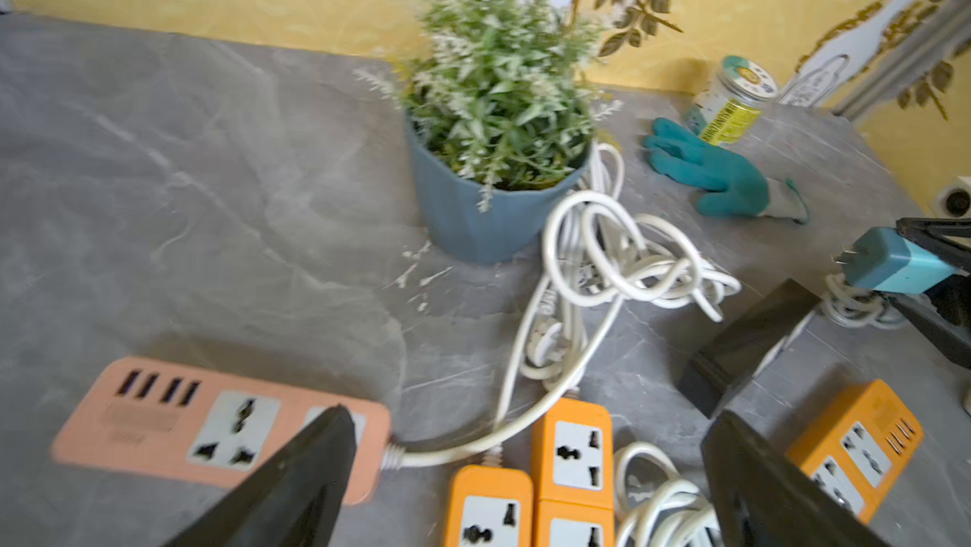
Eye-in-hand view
measured fingertip distance to the salmon strip seen at 162,415 - 22.8 centimeters.
the teal plug seen at 893,266 side relative to gripper (left/right) - Right.
the black power strip seen at 746,346 side-to-side offset from the fingertips - 17.5 centimeters right.
the teal plug seen at 893,266 forward separation from the fingertips along the approach axis - 13.5 centimeters.
